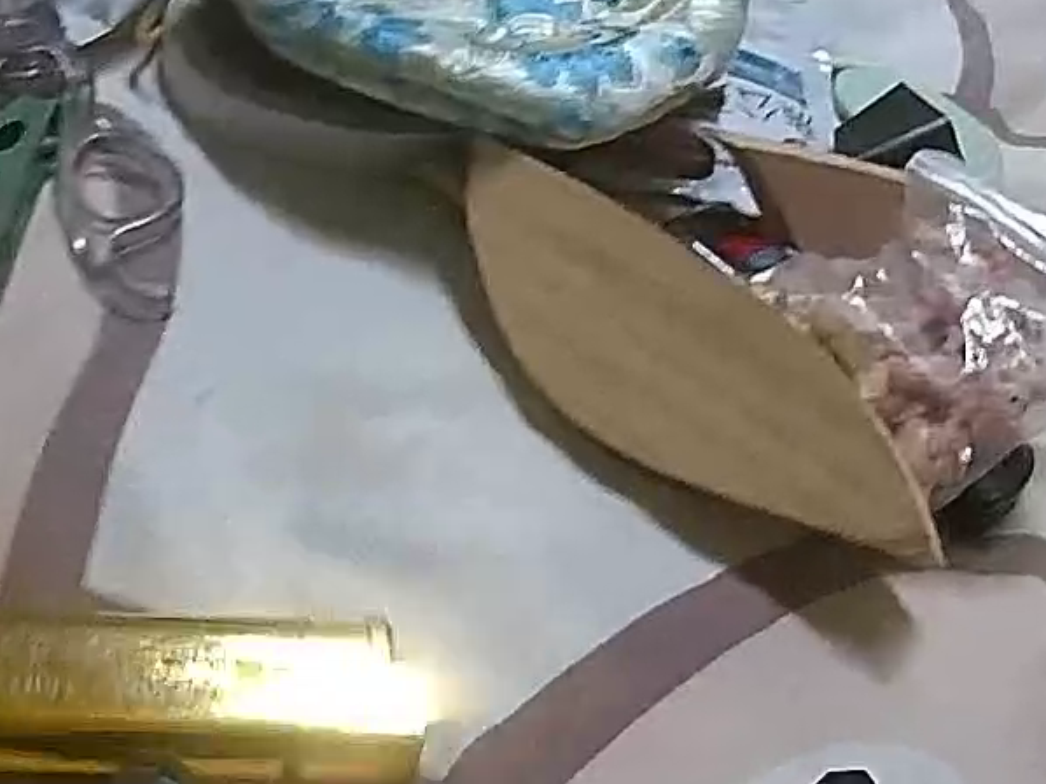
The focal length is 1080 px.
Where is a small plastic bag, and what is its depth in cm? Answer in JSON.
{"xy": [980, 328], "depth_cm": 16.4}
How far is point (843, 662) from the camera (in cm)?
15.2
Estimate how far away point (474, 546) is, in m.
0.152
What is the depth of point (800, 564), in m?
0.161
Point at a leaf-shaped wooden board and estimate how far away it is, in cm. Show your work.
Position in the image: (669, 359)
Edges: (637, 462), (750, 289)
Size in the image = sqrt((750 - 637)^2 + (462 - 289)^2) = 207 px
Real size: about 3.1 cm
Depth = focal length * real size / size in the image = 1080 * 3.1 / 207 = 16.2 cm
